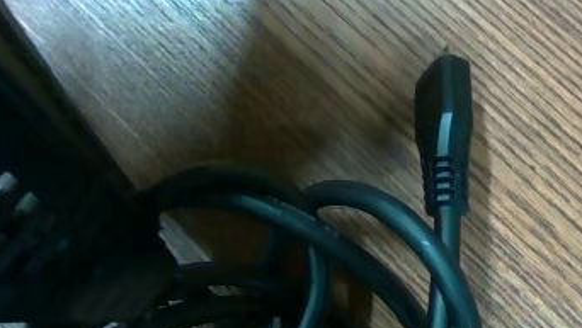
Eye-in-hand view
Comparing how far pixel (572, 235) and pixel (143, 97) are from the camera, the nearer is pixel (572, 235).
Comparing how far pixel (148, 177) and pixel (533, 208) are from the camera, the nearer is pixel (533, 208).
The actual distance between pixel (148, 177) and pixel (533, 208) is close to 0.100 metres.
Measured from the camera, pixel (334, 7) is 0.148 metres away.
